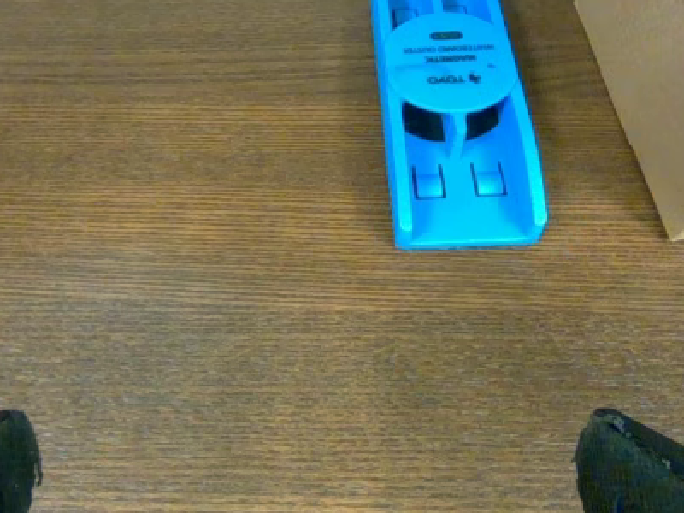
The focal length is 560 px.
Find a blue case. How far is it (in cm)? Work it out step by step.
Position in the image: (467, 185)
Edge pixels: (383, 112), (524, 98)
Size in the image = √((524 - 383)² + (112 - 98)²) = 142 px
Real size ≈ 5.3 cm
Distance = focal length · real size / size in the image = 560 · 5.3 / 142 = 20.9 cm
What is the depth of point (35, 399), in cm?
18.5
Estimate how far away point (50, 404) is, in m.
0.18
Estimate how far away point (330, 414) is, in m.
0.18
